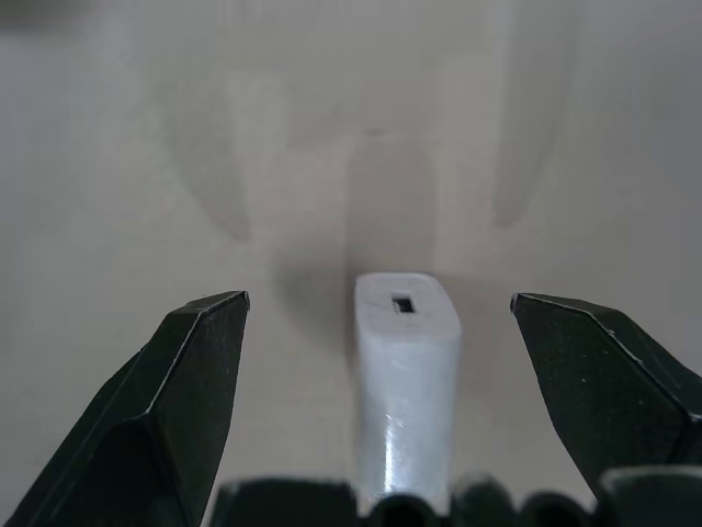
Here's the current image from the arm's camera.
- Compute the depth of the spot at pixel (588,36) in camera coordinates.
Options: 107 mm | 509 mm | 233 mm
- 107 mm
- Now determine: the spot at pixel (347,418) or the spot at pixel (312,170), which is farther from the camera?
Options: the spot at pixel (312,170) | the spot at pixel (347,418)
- the spot at pixel (347,418)
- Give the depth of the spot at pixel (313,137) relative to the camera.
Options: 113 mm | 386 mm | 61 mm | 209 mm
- 113 mm
